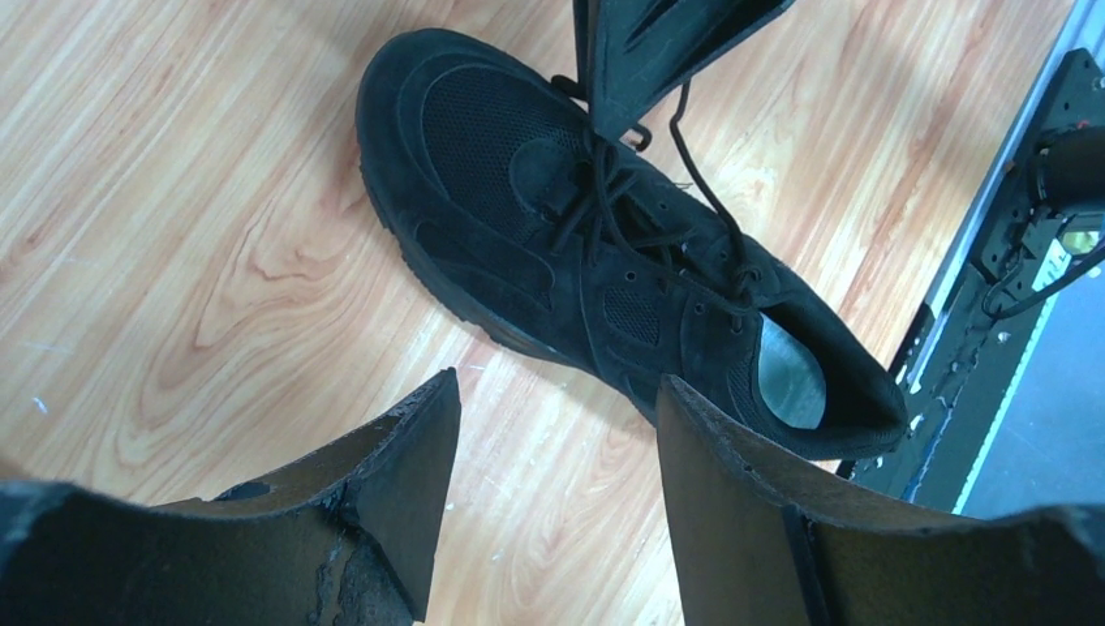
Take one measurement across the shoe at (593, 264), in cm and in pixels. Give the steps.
True size: about 24.4 cm
Edges: (365, 74), (824, 458)
Apparent size = sqrt((824 - 365)^2 + (458 - 74)^2) = 598 px
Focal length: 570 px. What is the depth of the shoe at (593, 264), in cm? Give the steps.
Distance from the camera = focal length * true size / apparent size = 570 * 24.4 / 598 = 23.3 cm
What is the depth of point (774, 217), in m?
0.349
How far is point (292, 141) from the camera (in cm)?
24.4
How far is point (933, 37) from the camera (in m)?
0.387
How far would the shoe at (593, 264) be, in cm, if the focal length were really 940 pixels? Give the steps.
Distance from the camera = focal length * true size / apparent size = 940 * 24.4 / 598 = 38.4 cm
